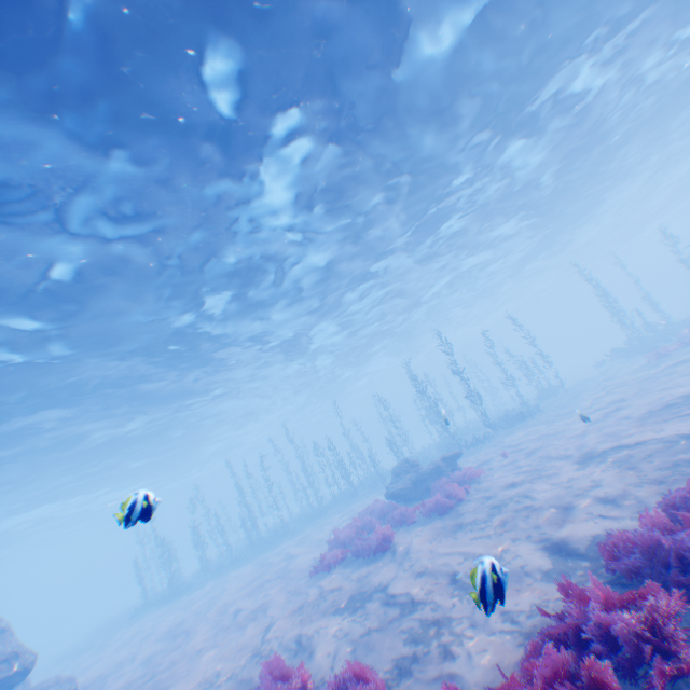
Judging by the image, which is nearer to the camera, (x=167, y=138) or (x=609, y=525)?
(x=609, y=525)

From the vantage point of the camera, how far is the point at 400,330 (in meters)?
39.2

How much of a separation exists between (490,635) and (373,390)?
68857 millimetres

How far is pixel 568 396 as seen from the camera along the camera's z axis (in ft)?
76.2

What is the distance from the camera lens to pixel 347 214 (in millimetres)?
16000

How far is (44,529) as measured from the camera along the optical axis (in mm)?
45656

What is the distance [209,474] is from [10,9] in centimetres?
7657

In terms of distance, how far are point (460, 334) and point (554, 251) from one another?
23.5 meters

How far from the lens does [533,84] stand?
14.1 metres

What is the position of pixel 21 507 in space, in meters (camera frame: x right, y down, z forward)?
(-30.40, 15.23, 32.38)

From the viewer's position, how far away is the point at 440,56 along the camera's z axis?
36.3 ft

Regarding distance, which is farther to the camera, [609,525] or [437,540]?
[437,540]

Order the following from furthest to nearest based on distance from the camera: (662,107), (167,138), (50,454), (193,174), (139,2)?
1. (50,454)
2. (662,107)
3. (193,174)
4. (167,138)
5. (139,2)

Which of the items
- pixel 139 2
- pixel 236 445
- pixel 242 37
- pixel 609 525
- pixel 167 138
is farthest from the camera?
pixel 236 445

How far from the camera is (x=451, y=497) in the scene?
12.5 metres

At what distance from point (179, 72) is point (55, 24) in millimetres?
2301

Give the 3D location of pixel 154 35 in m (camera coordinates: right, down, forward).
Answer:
(-4.11, -6.69, 7.45)

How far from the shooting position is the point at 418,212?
18.8 metres

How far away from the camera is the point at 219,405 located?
32938mm

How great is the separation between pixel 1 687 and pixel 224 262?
52.3ft

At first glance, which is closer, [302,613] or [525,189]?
[302,613]

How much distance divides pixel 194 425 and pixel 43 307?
2449cm

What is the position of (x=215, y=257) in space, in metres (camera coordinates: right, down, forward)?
(-5.45, -3.68, 14.46)
